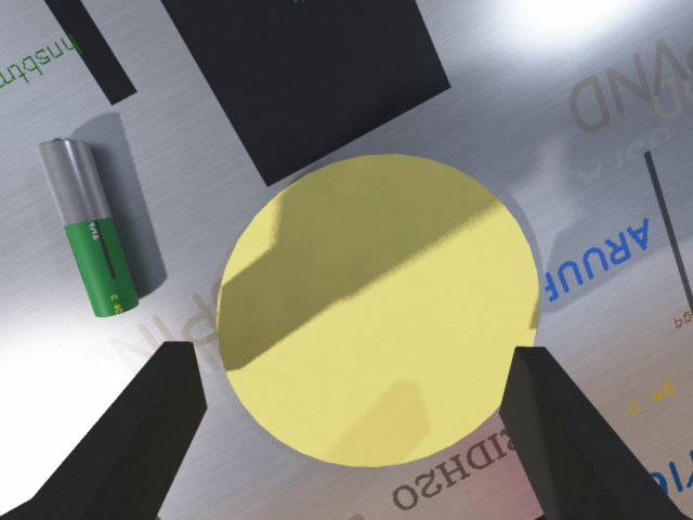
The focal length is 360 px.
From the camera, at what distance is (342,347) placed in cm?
10.9

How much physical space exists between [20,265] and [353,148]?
0.097 m

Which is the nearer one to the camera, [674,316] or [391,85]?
[391,85]

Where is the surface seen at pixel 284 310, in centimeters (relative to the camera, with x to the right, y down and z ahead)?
(-1.8, 1.5, 10.4)

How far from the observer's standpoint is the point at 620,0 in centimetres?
10.2

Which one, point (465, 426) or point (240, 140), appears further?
point (465, 426)

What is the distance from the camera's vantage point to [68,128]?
9.2 centimetres

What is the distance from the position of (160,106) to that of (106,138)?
16 mm

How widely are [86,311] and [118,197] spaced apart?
0.112ft

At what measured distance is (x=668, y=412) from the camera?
0.133 m

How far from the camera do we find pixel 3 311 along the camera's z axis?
3.90 inches

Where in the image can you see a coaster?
[377,310]

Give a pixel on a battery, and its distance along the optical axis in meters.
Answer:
[88,224], 0.088 meters

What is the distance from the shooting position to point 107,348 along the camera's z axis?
0.104 m

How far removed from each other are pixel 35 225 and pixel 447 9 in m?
0.126

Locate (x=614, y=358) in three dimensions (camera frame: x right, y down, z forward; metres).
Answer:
(0.094, 0.034, 0.126)

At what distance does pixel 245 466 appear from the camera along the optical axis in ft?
0.384

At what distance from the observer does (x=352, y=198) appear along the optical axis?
0.329 ft
